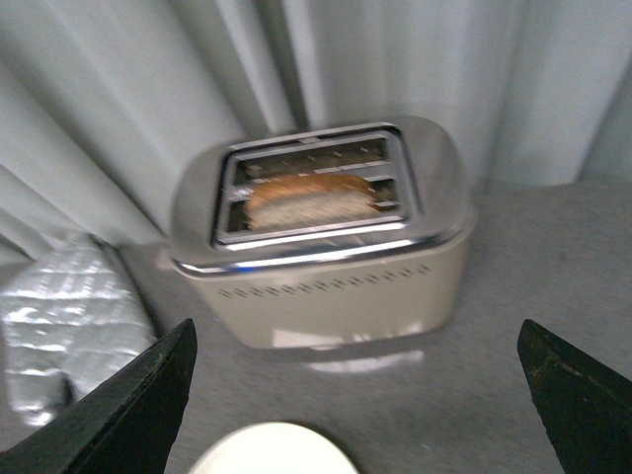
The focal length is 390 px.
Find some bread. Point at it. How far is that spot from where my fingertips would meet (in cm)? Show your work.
Where the fingertips would meet: pixel (347, 330), depth: about 10.0 cm
Bread: pixel (283, 202), depth: about 28.1 cm
Forward = object depth - fingertip depth = 28.1 - 10.0 = 18.1 cm
Right of the fingertips: about -3.1 cm
Down from the fingertips: about -5.0 cm
Distance = sqrt(forward^2 + right^2 + down^2) = sqrt(18.1^2 + (-3.1)^2 + (-5.0)^2) = 19.0 cm
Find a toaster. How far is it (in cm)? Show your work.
Location: (330, 285)
Edge pixels: (173, 263), (475, 214)
Span in the image = sqrt((475 - 173)^2 + (263 - 214)^2) = 306 px
Real span: about 23.5 cm
Distance from the camera = focal length * real span / span in the image = 390 * 23.5 / 306 = 30.0 cm
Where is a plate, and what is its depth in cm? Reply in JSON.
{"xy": [264, 448], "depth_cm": 37.7}
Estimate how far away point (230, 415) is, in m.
0.410
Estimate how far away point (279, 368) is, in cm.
43.0
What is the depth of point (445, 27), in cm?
36.3
